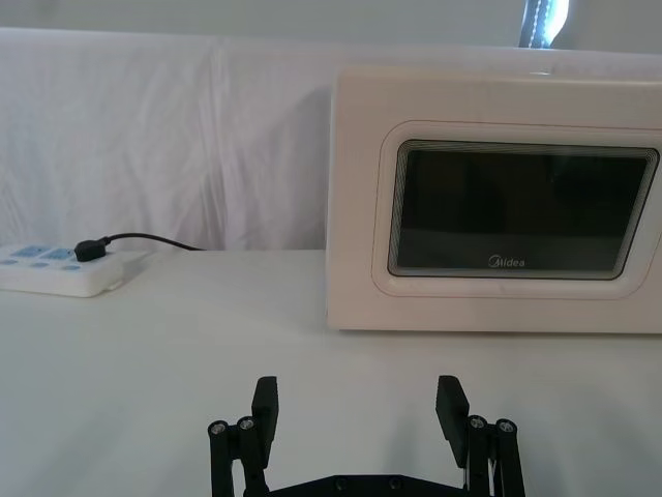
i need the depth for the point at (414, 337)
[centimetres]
41.4

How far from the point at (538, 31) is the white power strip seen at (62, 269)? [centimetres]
94.8

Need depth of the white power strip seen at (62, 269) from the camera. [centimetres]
47.4

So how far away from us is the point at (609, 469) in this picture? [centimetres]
27.3

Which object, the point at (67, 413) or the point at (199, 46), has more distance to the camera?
point at (199, 46)

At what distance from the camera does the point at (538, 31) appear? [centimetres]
83.8

